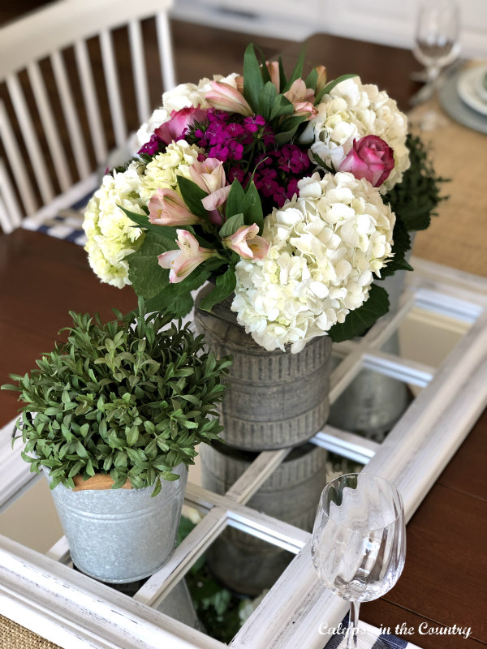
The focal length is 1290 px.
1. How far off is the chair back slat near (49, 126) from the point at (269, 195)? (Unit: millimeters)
1026
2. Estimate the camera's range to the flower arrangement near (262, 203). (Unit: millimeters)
1217
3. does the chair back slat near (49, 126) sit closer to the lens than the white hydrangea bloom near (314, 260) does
No
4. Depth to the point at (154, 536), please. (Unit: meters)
1.224
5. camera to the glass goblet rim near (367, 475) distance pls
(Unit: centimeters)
118.4
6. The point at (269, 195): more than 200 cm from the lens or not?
No
